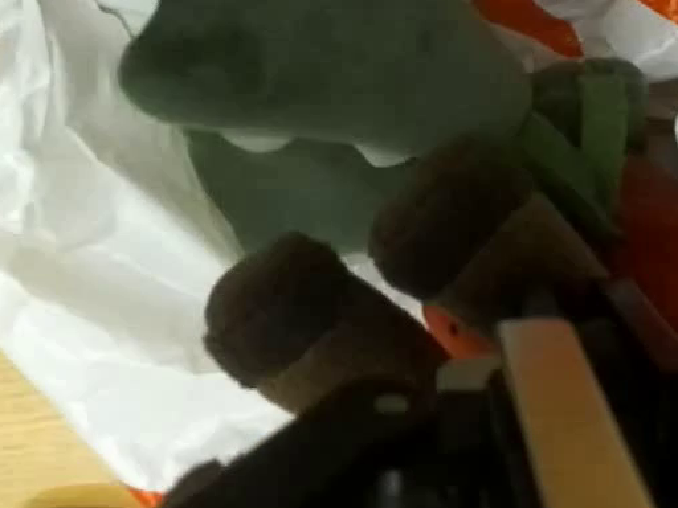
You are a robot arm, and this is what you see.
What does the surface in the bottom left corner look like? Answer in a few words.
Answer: Light-coloured wood
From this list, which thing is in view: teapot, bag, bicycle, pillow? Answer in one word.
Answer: Bag
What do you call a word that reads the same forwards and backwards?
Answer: A palindrome
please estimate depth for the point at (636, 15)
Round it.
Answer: The range from the camera to the point at (636, 15) is 0.22 m.
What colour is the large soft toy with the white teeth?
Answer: The toy is a dull green.
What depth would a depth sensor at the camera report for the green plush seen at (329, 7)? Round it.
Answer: The camera sees the green plush seen at (329, 7) at a depth of 0.19 m.
